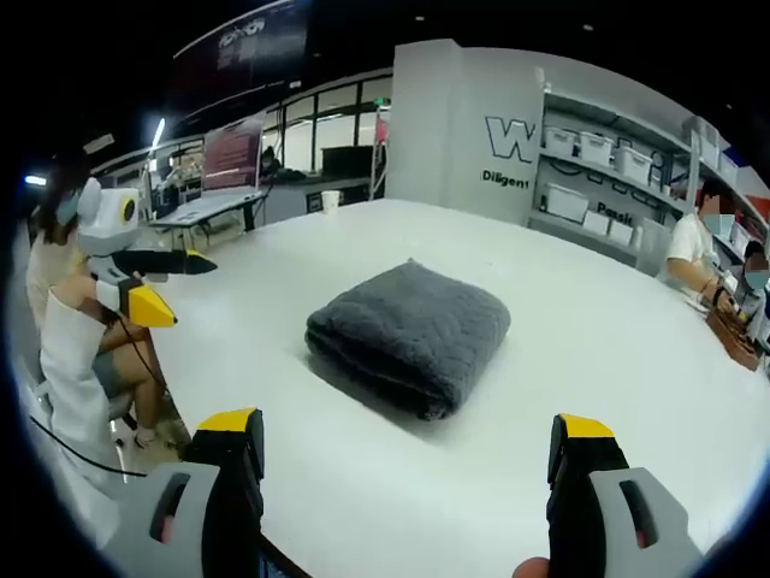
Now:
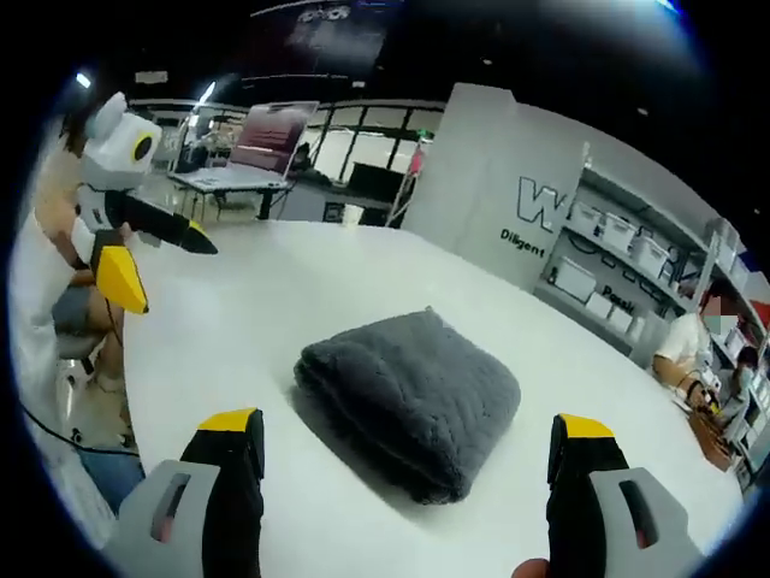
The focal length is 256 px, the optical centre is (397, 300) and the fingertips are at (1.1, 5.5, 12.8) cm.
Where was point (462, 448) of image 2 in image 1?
[443, 360]
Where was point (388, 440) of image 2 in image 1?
[382, 369]
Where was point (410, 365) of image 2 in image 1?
[393, 307]
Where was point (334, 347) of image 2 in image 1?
[329, 310]
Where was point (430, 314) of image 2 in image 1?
[411, 265]
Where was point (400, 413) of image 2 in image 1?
[384, 345]
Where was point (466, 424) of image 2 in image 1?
[444, 340]
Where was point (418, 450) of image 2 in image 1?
[405, 369]
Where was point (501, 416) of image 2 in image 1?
[487, 333]
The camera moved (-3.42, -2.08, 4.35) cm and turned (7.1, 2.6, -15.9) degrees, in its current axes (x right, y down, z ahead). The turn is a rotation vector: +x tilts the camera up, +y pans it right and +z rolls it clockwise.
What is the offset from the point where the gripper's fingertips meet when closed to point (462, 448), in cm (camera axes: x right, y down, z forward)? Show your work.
Same point in image 1: (443, 360)
Lens distortion: too large to triangulate
Depth ≈ 14.9 cm
Right of the camera ≈ 4.4 cm
Down from the camera ≈ 10.1 cm
From the fingertips = (right, down, depth) - fingertips = (4.4, 10.1, 14.9) - (1.1, 5.5, 12.8) = (3.3, 4.6, 2.1) cm
Between the fingers? no
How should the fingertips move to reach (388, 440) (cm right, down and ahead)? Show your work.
Same point in image 1: (382, 369)
Lens distortion: too large to triangulate
Depth ≈ 16.1 cm
Right of the camera ≈ -0.7 cm
Down from the camera ≈ 9.9 cm
From the fingertips = (right, down, depth) - fingertips = (-0.7, 9.9, 16.1) - (1.1, 5.5, 12.8) = (-1.8, 4.4, 3.3) cm
Between the fingers? no
